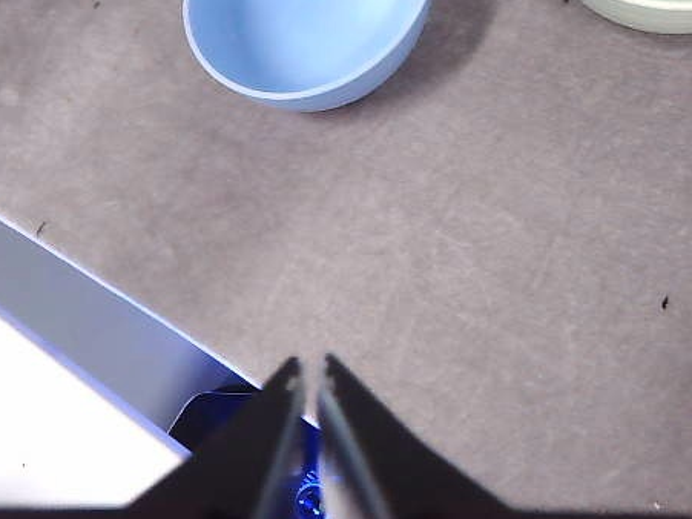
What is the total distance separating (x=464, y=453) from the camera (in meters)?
0.32

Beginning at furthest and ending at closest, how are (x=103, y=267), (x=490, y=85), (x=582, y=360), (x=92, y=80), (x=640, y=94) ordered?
(x=92, y=80), (x=103, y=267), (x=490, y=85), (x=640, y=94), (x=582, y=360)

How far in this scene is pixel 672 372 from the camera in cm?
31.0

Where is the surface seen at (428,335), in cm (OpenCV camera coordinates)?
(4.0, 3.7, 34.3)

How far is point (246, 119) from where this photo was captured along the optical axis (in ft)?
1.33

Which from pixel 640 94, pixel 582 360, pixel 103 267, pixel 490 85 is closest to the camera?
pixel 582 360

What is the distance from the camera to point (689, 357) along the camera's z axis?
12.19 inches

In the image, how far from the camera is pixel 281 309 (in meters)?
0.37

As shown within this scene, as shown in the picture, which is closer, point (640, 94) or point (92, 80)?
point (640, 94)

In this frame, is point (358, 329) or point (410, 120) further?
point (410, 120)

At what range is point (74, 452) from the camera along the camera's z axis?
0.38 metres

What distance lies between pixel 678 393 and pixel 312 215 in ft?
0.64

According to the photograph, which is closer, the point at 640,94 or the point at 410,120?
the point at 640,94

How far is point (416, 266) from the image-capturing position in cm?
35.4

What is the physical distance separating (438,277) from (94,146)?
23.5 centimetres

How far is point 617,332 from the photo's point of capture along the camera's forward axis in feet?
1.05

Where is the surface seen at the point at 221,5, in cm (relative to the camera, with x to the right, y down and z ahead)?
(-7.2, -14.7, 39.3)

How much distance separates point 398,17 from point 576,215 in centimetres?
14.7

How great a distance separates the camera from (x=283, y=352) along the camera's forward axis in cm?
36.0

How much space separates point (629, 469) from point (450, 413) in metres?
0.08

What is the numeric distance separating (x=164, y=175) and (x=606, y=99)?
0.25m

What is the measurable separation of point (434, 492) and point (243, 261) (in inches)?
12.01

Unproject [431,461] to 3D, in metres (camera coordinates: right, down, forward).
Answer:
(0.011, 0.027, 0.092)
